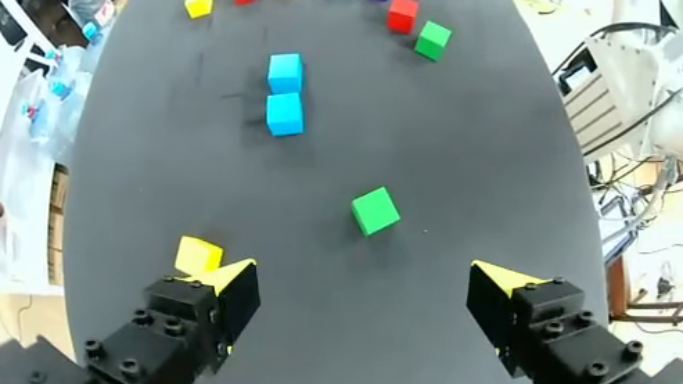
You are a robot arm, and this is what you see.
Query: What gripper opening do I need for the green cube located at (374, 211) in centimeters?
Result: 3.1 cm
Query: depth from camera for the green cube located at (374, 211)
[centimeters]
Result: 23.1 cm
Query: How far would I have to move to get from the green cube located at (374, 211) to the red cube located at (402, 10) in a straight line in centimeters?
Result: 23.5 cm
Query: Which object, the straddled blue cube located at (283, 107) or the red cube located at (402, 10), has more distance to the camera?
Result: the red cube
